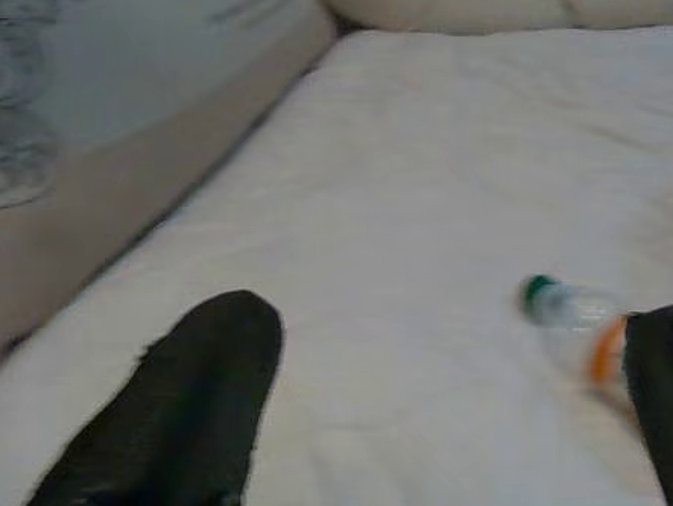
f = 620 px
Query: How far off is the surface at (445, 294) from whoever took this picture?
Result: 0.471 m from the camera.
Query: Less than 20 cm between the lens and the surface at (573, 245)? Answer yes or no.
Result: no
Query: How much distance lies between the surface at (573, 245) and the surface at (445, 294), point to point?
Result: That's roughly 0.129 m.
